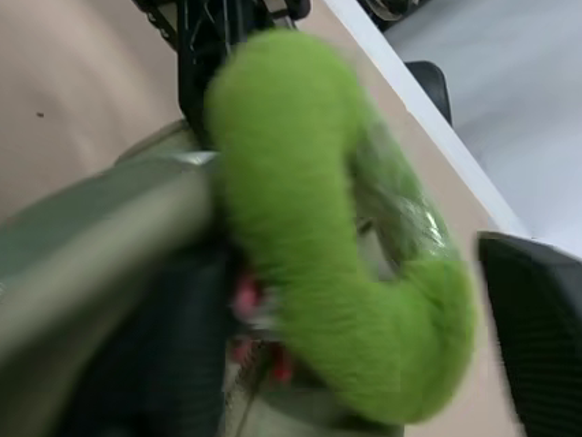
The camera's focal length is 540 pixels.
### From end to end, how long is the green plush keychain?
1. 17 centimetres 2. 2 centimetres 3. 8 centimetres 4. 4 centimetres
3

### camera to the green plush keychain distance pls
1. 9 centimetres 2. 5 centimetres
1

